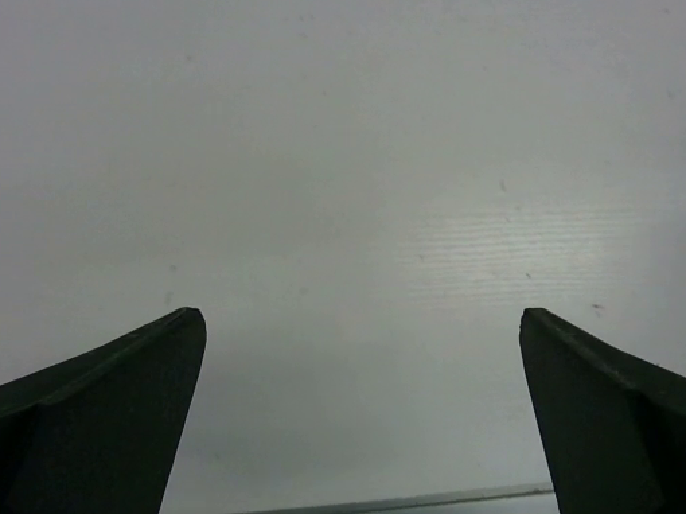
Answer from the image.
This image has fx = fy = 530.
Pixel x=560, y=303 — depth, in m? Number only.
0.360
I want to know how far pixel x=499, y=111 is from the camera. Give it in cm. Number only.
37.6
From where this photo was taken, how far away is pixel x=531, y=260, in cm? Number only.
36.4
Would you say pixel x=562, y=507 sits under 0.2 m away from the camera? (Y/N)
Y
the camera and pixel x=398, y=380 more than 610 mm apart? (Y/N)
N
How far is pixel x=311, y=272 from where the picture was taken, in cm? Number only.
36.9
